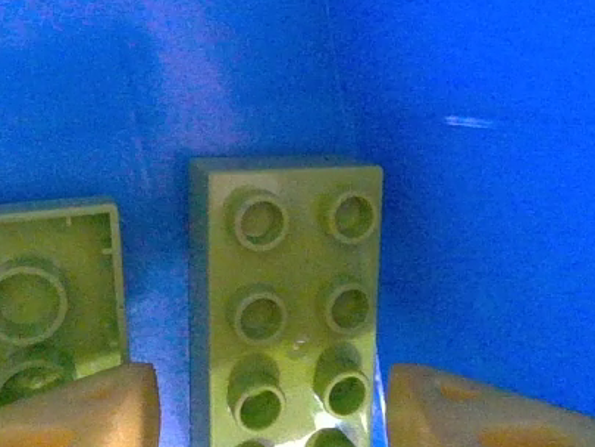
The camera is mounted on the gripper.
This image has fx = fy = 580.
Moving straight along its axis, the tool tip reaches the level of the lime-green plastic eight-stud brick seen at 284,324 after 9 millimeters.
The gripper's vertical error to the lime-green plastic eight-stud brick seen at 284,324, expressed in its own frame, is 7 millimeters up.
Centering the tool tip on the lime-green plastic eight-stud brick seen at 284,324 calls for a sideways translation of 2 millimeters to the right.
